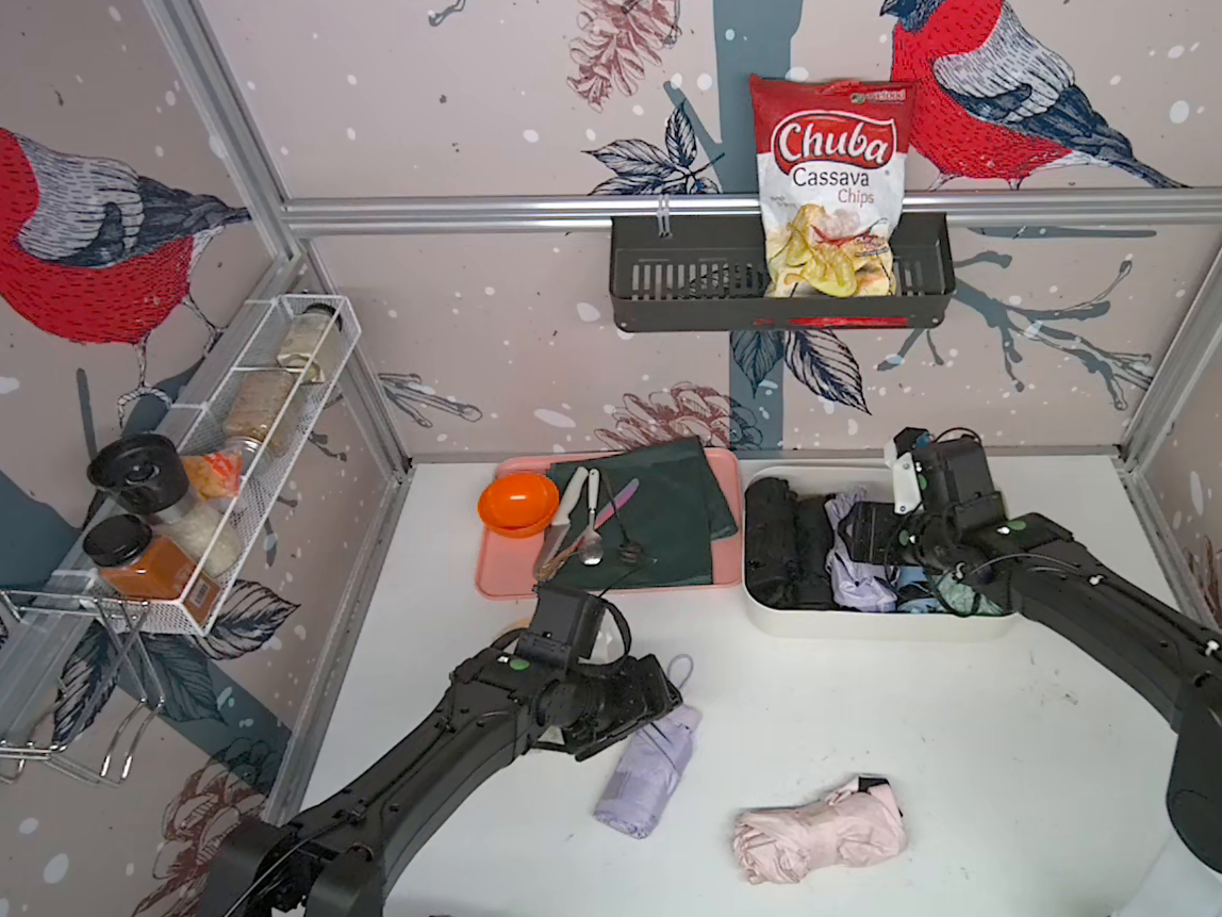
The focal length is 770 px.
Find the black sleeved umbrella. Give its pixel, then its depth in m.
(770, 503), 1.040 m
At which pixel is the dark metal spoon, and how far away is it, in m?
(629, 551), 1.094 m
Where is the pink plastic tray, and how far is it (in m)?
(532, 463), 1.221 m
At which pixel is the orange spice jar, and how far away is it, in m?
(129, 561), 0.604 m
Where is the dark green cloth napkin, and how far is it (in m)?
(643, 519), 1.147 m
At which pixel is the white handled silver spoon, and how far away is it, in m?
(591, 546), 1.118 m
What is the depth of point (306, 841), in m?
0.44
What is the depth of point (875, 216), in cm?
85.6
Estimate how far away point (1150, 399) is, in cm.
119.8
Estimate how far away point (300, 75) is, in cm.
84.2
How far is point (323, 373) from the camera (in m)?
0.88
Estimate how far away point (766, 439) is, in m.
1.26
